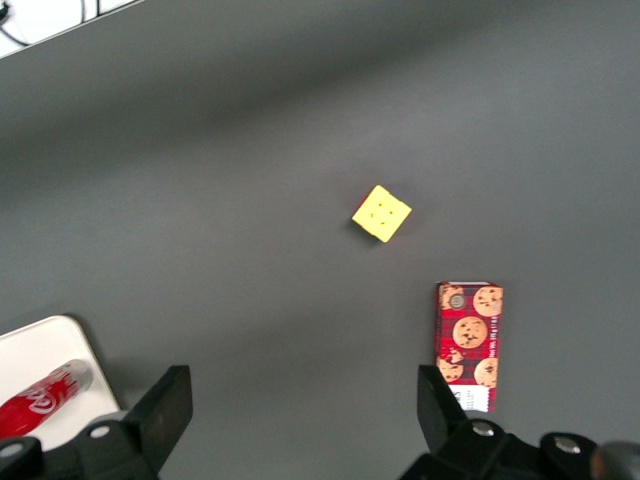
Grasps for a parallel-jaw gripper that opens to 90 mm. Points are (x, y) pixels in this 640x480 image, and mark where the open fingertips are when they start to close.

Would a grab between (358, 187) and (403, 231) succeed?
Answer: Yes

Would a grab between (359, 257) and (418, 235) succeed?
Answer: No

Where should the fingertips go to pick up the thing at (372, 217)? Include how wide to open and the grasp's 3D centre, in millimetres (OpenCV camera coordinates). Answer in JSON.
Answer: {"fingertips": [[356, 196], [400, 229]], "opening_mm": 77, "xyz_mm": [76, -38, 542]}

